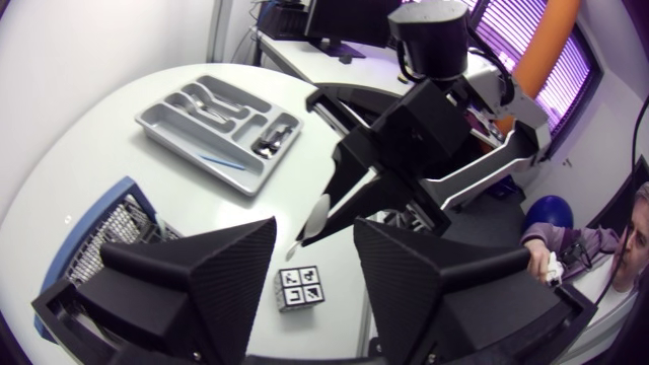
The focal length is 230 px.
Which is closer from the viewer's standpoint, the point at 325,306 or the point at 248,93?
the point at 325,306

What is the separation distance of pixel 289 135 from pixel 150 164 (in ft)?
1.177

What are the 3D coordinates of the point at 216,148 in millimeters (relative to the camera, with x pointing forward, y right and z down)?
(493, -226, -39)

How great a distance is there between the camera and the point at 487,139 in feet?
4.014

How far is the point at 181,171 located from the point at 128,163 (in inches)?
5.55

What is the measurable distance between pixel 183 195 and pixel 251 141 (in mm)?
192

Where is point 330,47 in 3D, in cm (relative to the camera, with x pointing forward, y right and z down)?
(129.2, 9.4, -73.5)

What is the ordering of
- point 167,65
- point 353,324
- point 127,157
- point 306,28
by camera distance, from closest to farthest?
point 353,324, point 127,157, point 167,65, point 306,28

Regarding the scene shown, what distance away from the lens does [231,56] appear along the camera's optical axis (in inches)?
50.70

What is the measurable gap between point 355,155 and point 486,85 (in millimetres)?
144

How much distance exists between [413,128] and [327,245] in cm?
35.1

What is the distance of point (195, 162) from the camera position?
17.35 inches

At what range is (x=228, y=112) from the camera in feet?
1.918

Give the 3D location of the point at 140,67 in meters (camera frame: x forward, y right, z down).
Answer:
(0.637, -0.672, -0.378)

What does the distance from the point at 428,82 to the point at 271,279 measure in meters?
0.362

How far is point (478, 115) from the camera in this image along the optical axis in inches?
60.02

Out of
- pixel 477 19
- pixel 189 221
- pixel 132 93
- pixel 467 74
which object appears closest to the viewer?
pixel 467 74

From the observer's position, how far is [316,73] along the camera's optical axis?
38.14 inches

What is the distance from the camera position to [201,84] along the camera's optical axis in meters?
0.569

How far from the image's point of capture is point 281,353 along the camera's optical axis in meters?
0.264

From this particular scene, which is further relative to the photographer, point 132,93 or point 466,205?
point 466,205

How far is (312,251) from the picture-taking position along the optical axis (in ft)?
1.339

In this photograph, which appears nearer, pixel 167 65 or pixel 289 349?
pixel 289 349
